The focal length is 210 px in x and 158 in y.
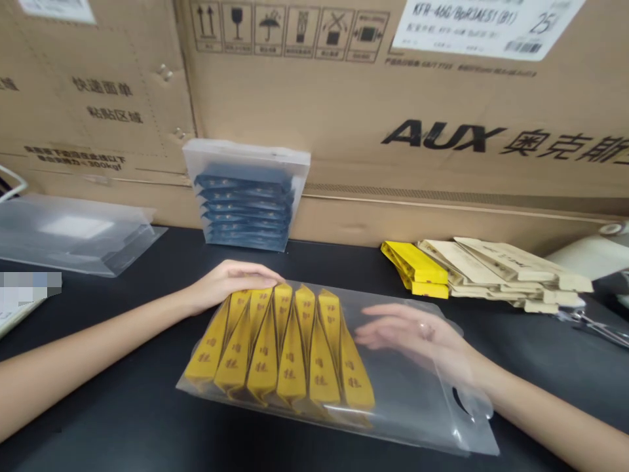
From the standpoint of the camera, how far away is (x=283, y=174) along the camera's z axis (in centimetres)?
25.2

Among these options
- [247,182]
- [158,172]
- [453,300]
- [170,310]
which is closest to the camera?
[170,310]

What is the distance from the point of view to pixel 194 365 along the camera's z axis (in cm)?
15.7

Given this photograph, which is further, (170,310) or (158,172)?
(158,172)

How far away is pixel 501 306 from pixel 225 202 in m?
0.495

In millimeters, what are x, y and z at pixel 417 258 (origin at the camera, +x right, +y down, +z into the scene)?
(174, 53, 394)

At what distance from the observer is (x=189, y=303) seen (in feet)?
0.665

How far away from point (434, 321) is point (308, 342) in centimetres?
14.7

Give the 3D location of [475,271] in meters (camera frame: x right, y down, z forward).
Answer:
(0.240, 0.071, 0.362)

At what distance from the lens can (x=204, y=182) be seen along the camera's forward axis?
24.8 centimetres

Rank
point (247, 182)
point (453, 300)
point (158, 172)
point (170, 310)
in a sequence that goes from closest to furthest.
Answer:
point (170, 310) < point (247, 182) < point (158, 172) < point (453, 300)

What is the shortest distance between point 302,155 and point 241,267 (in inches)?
7.62

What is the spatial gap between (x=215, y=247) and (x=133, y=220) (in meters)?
0.147

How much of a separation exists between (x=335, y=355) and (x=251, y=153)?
289 mm

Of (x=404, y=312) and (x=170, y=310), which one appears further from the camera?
(x=404, y=312)

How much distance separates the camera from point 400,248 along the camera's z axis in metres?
0.419

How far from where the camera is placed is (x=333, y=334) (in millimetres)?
212

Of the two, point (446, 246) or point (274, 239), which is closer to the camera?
point (274, 239)

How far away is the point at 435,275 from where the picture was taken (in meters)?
0.365

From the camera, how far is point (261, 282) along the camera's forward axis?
236mm

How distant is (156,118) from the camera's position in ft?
0.760

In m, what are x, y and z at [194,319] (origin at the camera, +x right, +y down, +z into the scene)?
(-0.148, 0.136, 0.233)

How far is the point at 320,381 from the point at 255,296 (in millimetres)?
115
